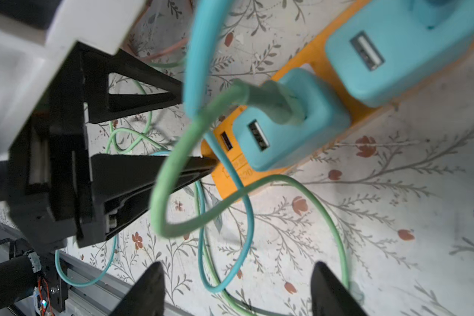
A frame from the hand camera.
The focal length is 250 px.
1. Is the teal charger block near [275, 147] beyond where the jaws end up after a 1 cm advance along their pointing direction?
Yes.
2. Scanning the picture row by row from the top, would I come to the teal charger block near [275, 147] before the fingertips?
Yes.
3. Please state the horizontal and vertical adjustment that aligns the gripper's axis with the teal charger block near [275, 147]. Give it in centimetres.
The gripper should go 1.3 cm to the right and 3.9 cm up.
